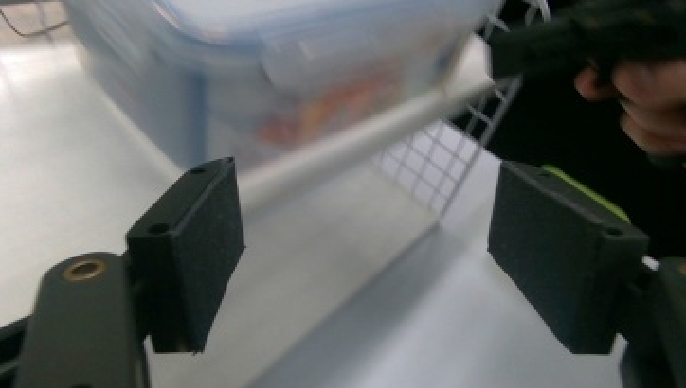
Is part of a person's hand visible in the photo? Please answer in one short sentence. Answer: Yes, part of a hand is visible at the right side of the photo.
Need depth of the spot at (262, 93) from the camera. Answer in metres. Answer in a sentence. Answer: Along the camera's viewing axis, the spot at (262, 93) is 0.151 meters out.
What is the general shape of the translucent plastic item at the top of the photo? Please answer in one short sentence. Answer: It is roughly a rectangular box with rounded corners.
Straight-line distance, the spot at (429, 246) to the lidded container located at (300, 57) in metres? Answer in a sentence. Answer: A straight line from the spot at (429, 246) to the lidded container located at (300, 57) would be 0.330 meters long.
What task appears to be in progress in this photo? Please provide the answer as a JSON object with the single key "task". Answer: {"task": "moving an open gripper near a white shelf that holds a plastic container"}
